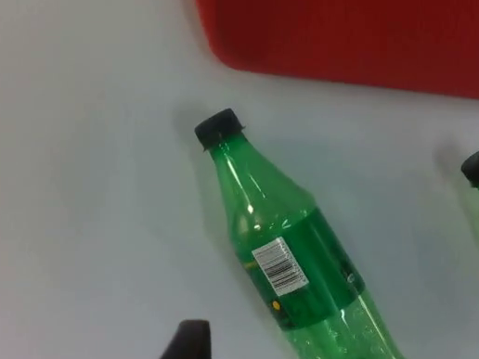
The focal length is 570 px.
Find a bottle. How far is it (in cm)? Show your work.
Location: (309, 284)
Edges: (262, 297), (343, 250)
Apparent size = √((343 − 262)² + (297 − 250)²) = 94 px
True size ≈ 6.0 cm
Distance = focal length × true size ÷ apparent size = 570 × 6.0 ÷ 94 = 36.4 cm
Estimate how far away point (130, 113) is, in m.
0.380
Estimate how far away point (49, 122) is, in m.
0.363
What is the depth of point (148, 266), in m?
0.371
